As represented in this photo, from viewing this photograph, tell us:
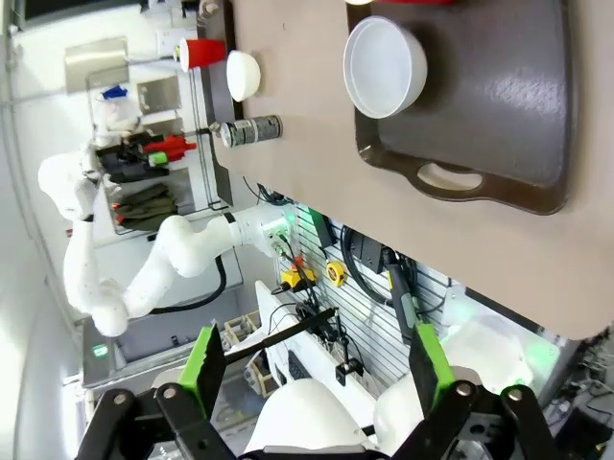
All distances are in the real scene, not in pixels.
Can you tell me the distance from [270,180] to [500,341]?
0.60 meters

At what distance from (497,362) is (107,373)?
4.32 metres

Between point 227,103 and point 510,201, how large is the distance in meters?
0.81

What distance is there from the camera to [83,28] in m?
2.62

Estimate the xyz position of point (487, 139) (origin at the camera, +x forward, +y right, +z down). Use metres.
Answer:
(0.308, 0.176, -0.098)

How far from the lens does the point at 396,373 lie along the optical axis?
86.1 centimetres

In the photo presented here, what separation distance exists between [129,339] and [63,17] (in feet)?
12.76

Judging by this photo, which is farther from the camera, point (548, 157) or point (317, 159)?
point (317, 159)

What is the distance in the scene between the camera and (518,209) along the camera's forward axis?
0.30 metres

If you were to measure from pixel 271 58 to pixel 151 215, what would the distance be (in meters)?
3.64

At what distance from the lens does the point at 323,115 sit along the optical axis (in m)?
0.55

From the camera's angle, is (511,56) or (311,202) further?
(311,202)

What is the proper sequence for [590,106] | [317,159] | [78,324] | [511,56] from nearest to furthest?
[590,106], [511,56], [317,159], [78,324]

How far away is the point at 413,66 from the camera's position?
29.8 centimetres

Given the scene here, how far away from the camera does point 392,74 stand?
0.38 m

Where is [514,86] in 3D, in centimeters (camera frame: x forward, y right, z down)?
(26.2, 18.7, -13.9)

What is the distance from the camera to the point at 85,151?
25.72 inches

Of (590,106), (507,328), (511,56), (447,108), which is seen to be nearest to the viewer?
(590,106)

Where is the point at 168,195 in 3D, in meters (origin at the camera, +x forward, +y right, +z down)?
(3.962, -1.737, -0.504)

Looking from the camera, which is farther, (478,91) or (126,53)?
(126,53)

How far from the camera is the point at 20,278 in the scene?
8.312ft

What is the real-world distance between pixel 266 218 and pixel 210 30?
0.61m

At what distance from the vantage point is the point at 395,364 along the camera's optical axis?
2.791ft
